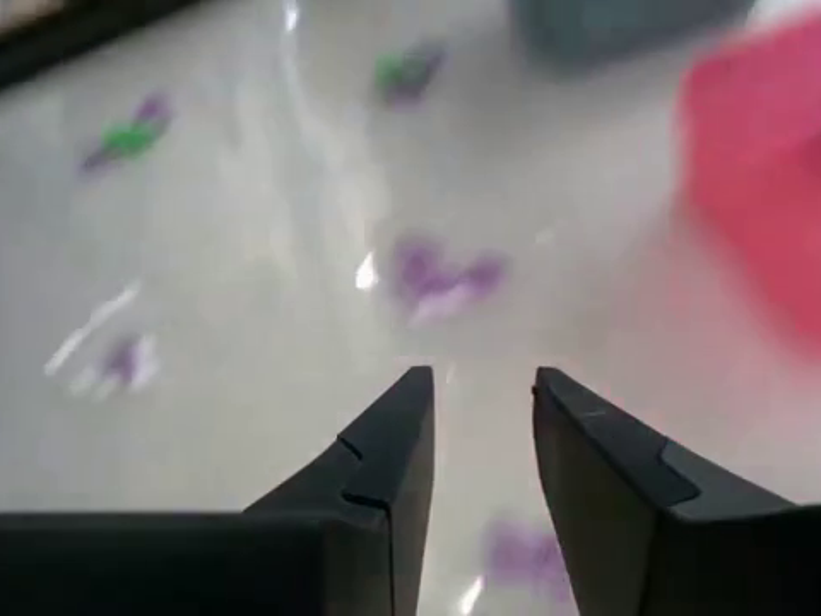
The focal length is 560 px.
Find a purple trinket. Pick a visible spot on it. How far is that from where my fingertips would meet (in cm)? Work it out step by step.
Where the fingertips would meet: at (497, 400), depth ≈ 10.9 cm
Purple trinket: at (443, 276), depth ≈ 27.7 cm
Forward = object depth - fingertip depth = 27.7 - 10.9 = 16.8 cm
Right of the fingertips ≈ -1.0 cm
Down from the fingertips ≈ -3.3 cm
Distance = √(forward² + right² + down²) = √(16.8² + (-1.0)² + (-3.3)²) = 17.2 cm
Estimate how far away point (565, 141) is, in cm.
30.1
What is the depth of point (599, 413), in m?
0.085
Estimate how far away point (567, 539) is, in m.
0.088
